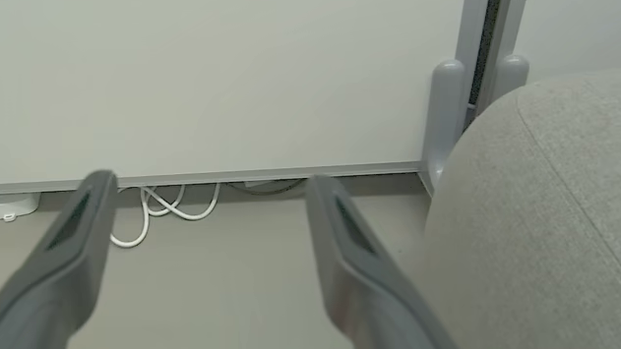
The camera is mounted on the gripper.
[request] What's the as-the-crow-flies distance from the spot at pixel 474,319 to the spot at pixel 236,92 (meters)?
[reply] 0.437 m
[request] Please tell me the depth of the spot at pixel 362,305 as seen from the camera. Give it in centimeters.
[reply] 7.9 cm
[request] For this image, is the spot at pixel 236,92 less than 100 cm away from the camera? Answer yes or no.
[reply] yes
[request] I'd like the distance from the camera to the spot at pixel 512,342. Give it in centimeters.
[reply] 30.9 cm
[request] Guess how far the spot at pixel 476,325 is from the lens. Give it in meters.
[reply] 0.359 m
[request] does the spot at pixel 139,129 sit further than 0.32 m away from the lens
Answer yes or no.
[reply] yes
